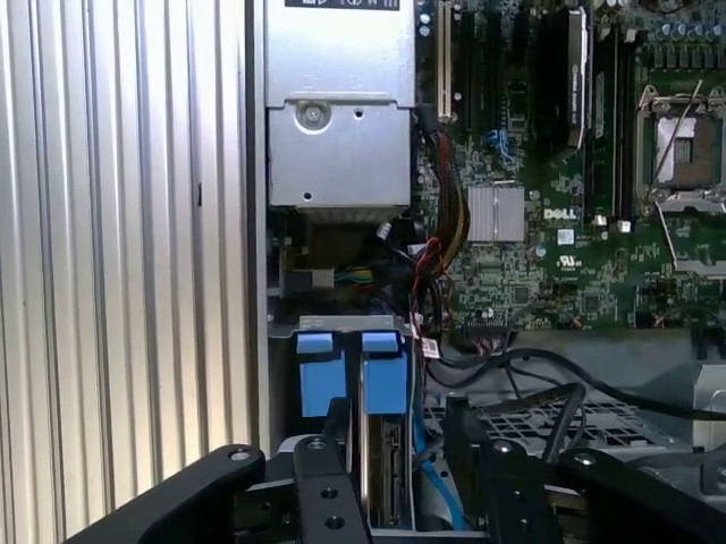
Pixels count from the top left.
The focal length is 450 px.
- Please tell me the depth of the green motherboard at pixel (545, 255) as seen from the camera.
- approx. 352 mm
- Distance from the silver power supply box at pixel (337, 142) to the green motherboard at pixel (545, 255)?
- approx. 223 mm
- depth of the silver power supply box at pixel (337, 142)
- approx. 198 mm
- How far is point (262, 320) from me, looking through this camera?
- approx. 198 mm
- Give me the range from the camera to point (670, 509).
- approx. 85 mm
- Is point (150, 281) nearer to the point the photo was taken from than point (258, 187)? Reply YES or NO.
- NO
